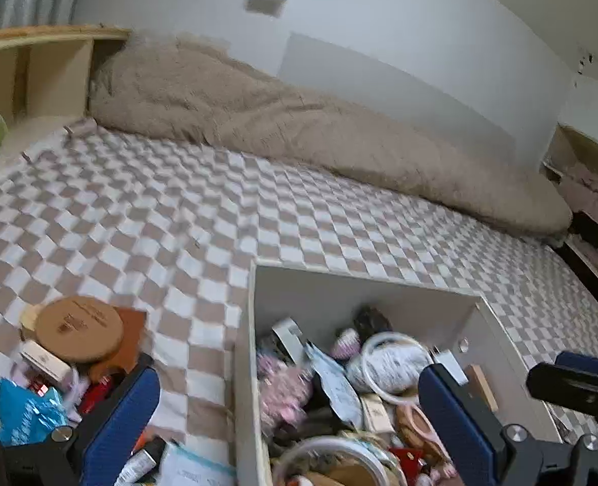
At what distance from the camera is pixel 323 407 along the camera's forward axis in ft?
0.73

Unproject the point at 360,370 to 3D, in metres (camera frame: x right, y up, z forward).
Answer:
(0.060, -0.120, 0.275)

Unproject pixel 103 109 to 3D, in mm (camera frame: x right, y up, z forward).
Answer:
(-544, 401, 701)

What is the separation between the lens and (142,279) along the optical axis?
366mm

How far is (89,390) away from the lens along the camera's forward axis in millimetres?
211

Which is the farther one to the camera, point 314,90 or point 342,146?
point 314,90

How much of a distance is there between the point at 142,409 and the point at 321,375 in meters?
0.19

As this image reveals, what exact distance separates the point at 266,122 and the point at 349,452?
85.6 centimetres

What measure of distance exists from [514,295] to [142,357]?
2.678 feet

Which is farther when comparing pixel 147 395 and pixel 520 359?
pixel 520 359

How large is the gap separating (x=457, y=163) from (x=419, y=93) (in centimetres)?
37.1

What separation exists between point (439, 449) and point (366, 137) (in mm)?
901

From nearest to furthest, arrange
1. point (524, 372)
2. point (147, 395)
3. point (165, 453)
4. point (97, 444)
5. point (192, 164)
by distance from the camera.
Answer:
1. point (97, 444)
2. point (147, 395)
3. point (165, 453)
4. point (524, 372)
5. point (192, 164)

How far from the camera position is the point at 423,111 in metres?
1.15

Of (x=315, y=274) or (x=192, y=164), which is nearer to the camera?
(x=315, y=274)

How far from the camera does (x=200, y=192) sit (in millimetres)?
599

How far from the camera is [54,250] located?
13.31 inches

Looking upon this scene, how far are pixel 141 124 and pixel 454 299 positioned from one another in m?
0.84

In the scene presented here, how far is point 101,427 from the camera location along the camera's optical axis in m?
0.06

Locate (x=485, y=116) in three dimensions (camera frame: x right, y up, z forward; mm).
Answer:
(853, 606, 1164)

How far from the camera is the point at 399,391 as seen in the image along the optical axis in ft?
0.88

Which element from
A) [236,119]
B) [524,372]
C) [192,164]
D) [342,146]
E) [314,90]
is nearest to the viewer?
[524,372]

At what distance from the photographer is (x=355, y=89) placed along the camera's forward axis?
1.09 m
